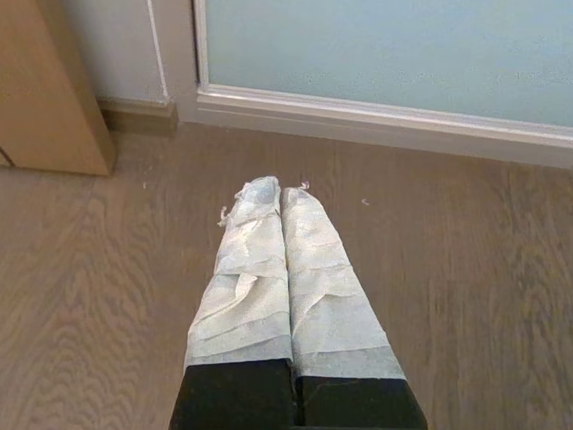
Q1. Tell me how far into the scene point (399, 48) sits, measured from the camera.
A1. About 0.687 meters

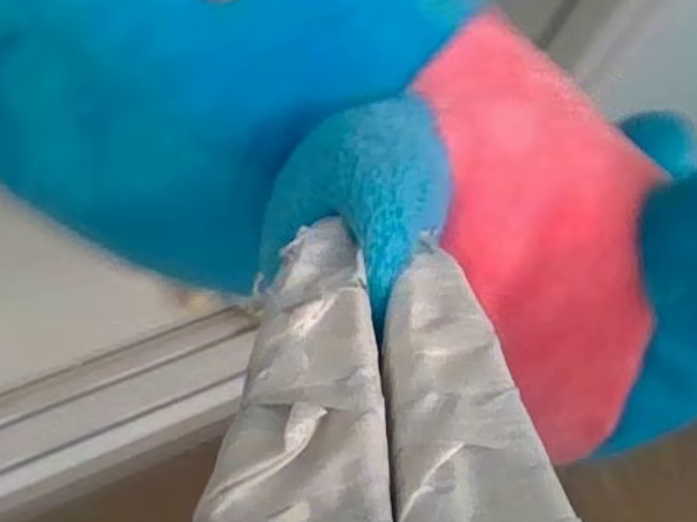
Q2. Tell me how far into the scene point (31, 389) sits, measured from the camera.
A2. About 0.893 meters

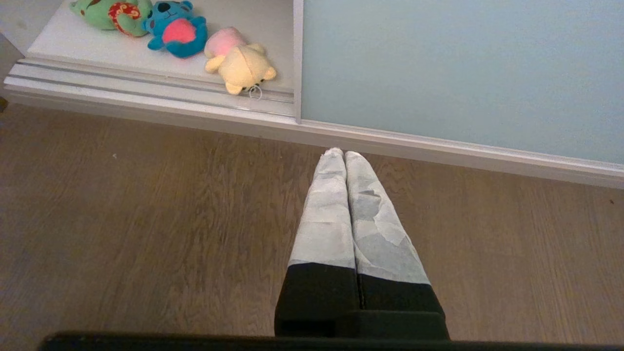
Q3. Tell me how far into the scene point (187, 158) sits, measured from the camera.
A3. About 0.791 meters

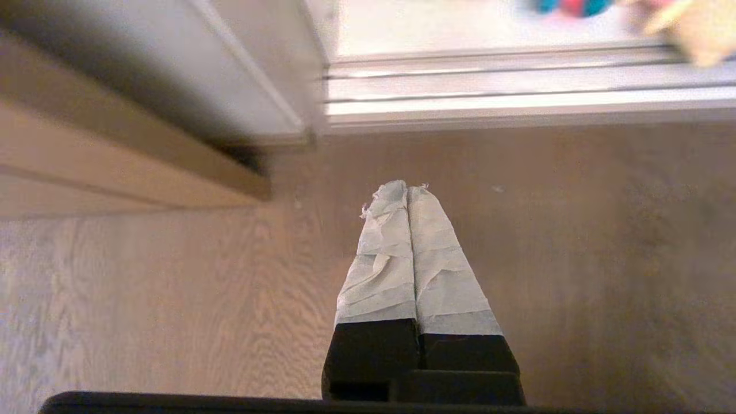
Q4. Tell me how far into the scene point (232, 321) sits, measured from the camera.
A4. About 0.667 meters

